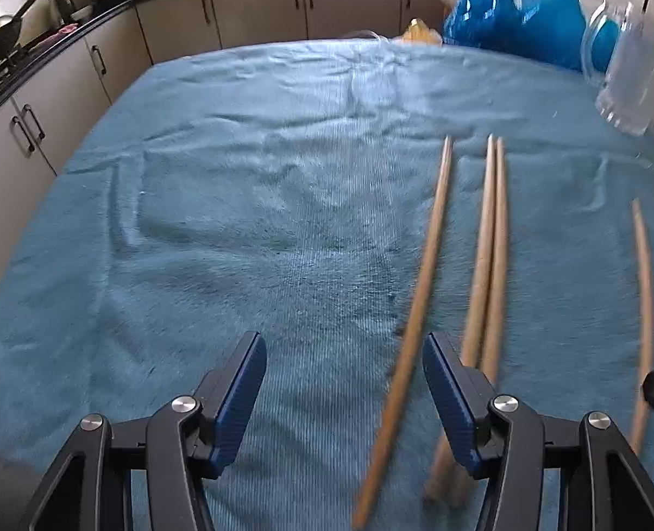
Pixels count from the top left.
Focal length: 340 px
Q1. What's the z-distance of the spot at pixel [343, 151] from the camera, in centimetres?
A1. 22 cm

Q2. What's the z-distance of the spot at pixel [473, 14] from the camera, in centimetres?
A2. 48 cm

Q3. What's the z-distance of the spot at pixel [159, 105] from the camera, in centimetres?
A3. 29 cm

